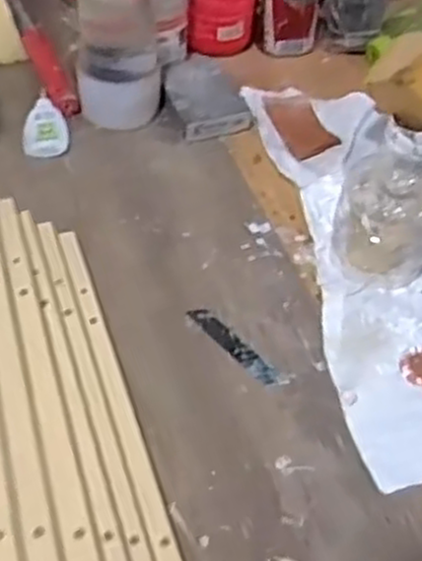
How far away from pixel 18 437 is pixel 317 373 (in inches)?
9.61

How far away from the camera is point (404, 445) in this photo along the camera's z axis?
54.5 cm

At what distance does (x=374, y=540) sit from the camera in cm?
49.7

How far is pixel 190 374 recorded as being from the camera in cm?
57.8

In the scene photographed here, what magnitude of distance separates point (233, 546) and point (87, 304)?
22.2cm

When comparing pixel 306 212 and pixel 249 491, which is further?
pixel 306 212

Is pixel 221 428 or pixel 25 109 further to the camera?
pixel 25 109

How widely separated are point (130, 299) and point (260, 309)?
0.108 metres

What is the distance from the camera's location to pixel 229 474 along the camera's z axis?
0.524 metres

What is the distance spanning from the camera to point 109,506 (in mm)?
459

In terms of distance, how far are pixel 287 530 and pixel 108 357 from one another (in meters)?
0.182

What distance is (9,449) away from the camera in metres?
0.439

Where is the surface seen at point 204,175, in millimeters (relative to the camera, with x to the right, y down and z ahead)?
(-5, -98, 725)

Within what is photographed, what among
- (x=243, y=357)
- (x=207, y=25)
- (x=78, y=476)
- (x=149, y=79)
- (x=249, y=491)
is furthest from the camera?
(x=207, y=25)

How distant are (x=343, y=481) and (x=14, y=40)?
0.581m

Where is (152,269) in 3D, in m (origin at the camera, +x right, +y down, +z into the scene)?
(-0.049, -0.008, 0.645)

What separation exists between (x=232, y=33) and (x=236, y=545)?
56.4 cm

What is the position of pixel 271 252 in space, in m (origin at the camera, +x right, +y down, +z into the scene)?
(0.055, -0.024, 0.675)

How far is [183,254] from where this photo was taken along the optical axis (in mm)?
661

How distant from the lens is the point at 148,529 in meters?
0.469

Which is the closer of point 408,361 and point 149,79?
point 408,361

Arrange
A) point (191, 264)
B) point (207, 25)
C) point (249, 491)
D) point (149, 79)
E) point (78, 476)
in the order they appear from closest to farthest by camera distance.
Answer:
point (78, 476) < point (249, 491) < point (191, 264) < point (149, 79) < point (207, 25)

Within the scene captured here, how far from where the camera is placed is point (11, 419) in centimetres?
45.6
